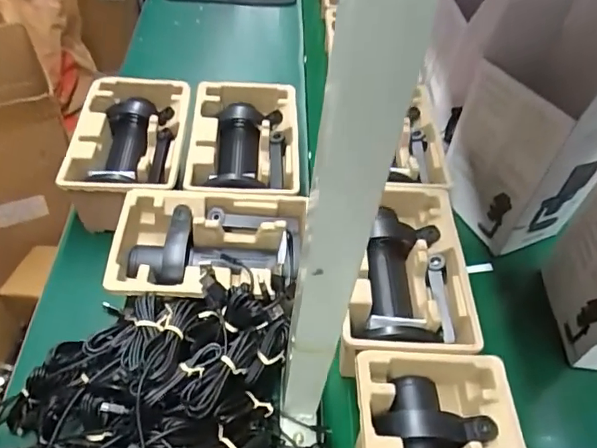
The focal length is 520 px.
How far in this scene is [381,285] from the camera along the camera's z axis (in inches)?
24.57

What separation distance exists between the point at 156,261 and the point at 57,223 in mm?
865

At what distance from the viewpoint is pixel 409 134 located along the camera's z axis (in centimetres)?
77.3

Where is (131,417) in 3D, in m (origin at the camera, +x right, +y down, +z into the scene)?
(-0.154, 0.178, 0.472)

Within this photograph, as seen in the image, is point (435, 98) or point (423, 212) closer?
point (423, 212)

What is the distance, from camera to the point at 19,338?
125.7cm

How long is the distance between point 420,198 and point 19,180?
1.040m

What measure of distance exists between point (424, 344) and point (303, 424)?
0.518ft

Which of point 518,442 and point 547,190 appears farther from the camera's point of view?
point 547,190

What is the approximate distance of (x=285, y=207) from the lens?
2.094 ft

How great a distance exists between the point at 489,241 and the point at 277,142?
334 mm

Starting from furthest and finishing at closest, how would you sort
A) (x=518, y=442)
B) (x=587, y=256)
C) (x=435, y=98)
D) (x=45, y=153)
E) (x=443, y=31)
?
1. (x=45, y=153)
2. (x=435, y=98)
3. (x=443, y=31)
4. (x=587, y=256)
5. (x=518, y=442)

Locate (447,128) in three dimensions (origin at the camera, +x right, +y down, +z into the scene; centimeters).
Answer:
(22.4, -14.5, 80.1)

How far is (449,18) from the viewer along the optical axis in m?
0.684

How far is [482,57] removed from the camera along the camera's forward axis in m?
0.665

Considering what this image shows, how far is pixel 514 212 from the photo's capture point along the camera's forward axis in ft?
2.285

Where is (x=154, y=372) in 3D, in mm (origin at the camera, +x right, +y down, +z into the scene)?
(-129, 133, 458)

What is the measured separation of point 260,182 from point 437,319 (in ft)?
0.867

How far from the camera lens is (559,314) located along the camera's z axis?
2.222 feet

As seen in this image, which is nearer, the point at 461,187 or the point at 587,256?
the point at 587,256

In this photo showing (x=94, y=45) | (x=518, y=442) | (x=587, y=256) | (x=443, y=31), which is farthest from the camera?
(x=94, y=45)

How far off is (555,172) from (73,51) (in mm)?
1753

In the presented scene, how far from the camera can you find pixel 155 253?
1.962ft
